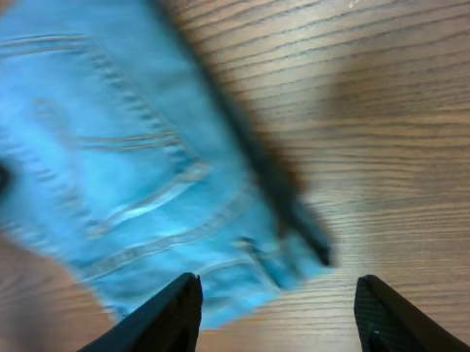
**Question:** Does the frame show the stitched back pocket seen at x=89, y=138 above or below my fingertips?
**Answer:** In the frame, the stitched back pocket seen at x=89, y=138 is above the fingertips.

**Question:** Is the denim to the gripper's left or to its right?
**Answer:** Left, as far as I can tell.

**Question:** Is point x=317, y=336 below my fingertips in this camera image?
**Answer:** Yes.

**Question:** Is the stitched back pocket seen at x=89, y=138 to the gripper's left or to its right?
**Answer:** Left, as far as I can tell.

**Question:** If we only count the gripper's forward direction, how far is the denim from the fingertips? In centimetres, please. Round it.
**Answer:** 15 cm or so.

